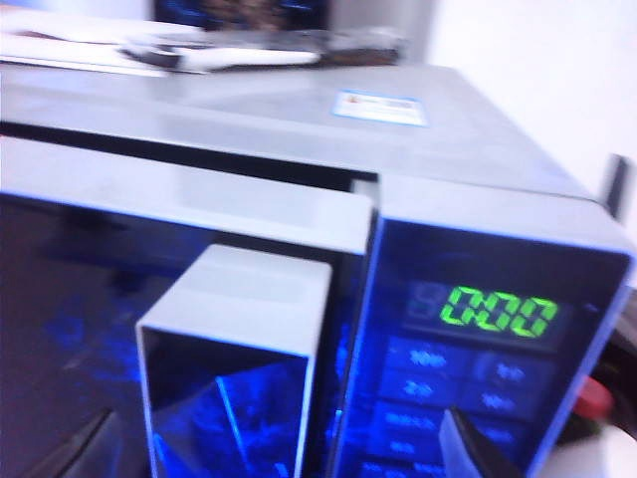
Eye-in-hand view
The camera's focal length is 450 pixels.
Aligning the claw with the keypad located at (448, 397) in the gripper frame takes 5 cm to the right and 5 cm down.
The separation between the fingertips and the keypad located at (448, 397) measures 9 cm.
